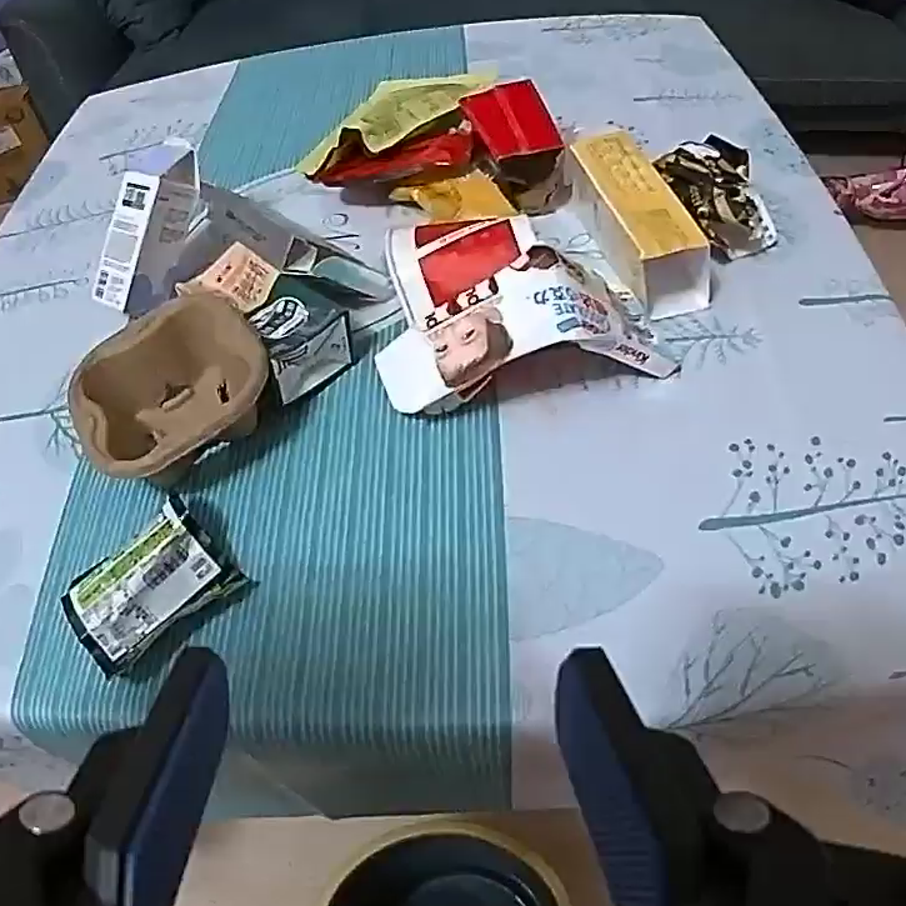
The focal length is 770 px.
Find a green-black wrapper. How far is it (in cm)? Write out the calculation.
Position in the image: (146, 580)
Endpoints: (116, 554), (174, 624)
Span in the image = sqrt((174 - 116)**2 + (624 - 554)**2) = 91 px
Physical span ~ 4.1 cm
Depth = focal length * physical span / span in the image = 770 * 4.1 / 91 = 34.7 cm
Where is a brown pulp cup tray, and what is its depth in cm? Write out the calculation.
Position in the image: (165, 391)
Endpoints: (80, 445), (256, 335)
Span in the image = sqrt((256 - 80)**2 + (445 - 335)**2) = 208 px
Physical span ~ 10.2 cm
Depth = focal length * physical span / span in the image = 770 * 10.2 / 208 = 37.8 cm
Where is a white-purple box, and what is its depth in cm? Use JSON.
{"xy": [143, 226], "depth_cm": 42.3}
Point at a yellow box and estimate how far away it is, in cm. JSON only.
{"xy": [646, 211], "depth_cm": 37.5}
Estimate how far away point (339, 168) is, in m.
0.48
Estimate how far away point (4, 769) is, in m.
0.39
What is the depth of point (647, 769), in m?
0.09
